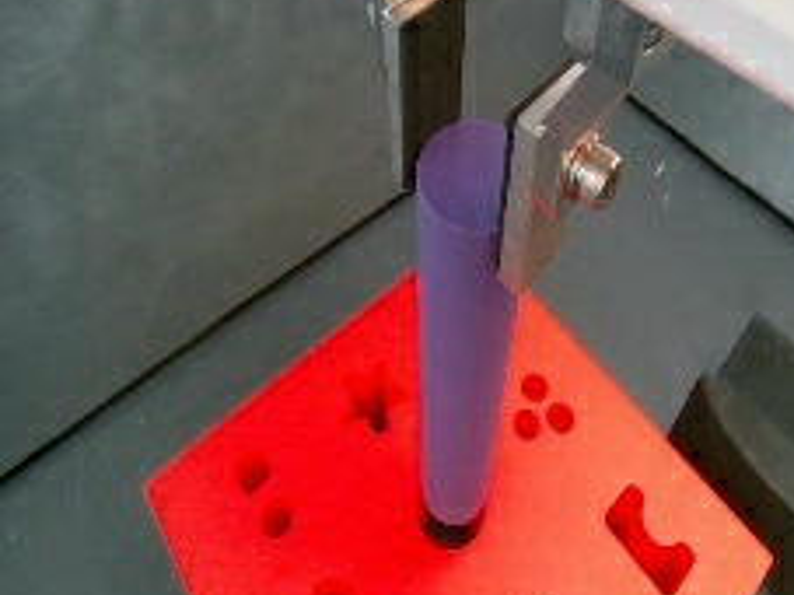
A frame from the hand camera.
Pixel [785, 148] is 1.3in above the work surface.
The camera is 12.4in above the work surface.
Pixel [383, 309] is 1.9in above the work surface.
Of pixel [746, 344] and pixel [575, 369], pixel [575, 369] is higher.
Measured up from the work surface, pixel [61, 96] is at 4.3in.
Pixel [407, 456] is 1.9in above the work surface.
